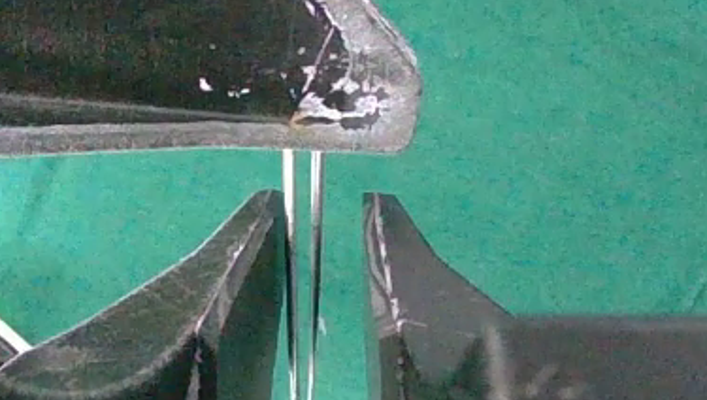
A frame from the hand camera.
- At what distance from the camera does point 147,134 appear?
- 10.6 cm.
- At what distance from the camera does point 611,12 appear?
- 32.6 cm.
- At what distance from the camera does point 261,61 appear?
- 11.0 cm.
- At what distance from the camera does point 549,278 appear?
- 35.5 cm.
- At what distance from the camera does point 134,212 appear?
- 43.9 cm.
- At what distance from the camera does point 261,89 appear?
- 11.1 cm.
